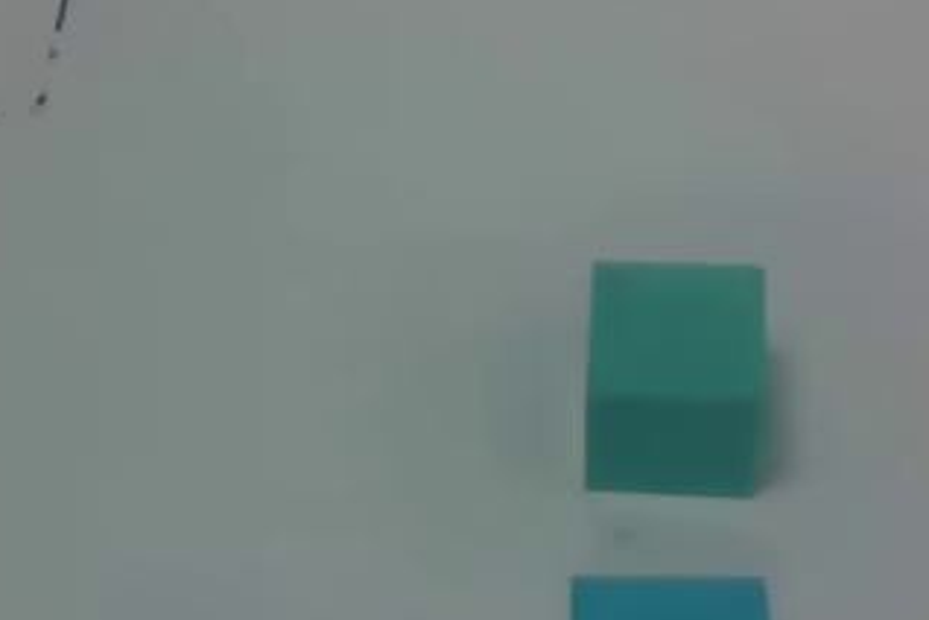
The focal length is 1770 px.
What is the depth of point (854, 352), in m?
0.449
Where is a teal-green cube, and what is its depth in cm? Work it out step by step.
Position in the image: (679, 329)
Opposite edges: (676, 264), (676, 492)
Size in the image = 492 - 264 = 228 px
Real size ~ 5.4 cm
Depth = focal length * real size / size in the image = 1770 * 5.4 / 228 = 41.9 cm
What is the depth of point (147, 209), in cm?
50.5
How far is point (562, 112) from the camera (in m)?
0.514
